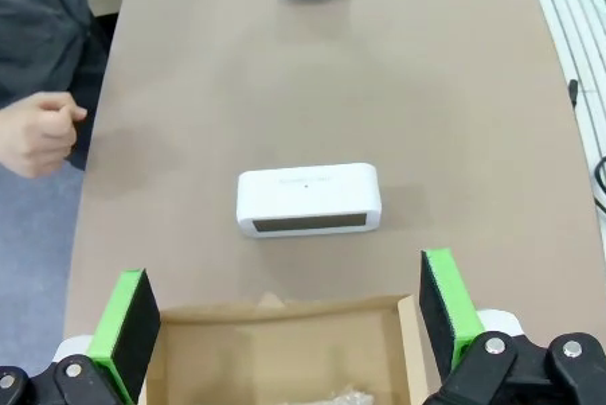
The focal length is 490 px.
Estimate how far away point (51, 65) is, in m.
0.710
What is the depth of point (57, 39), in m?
0.713
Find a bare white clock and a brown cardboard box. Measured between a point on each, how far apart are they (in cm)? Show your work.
Bare white clock: at (307, 201), depth ~ 44.2 cm
Brown cardboard box: at (190, 359), depth ~ 45.6 cm
Gap in the image plane ~ 20.4 cm
Depth gap = 45.6 - 44.2 = 1.4 cm
Total distance = sqrt(gap in the image plane**2 + depth gap**2) = sqrt(20.4**2 + 1.4**2) = 20.4 cm
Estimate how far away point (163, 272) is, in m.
0.501
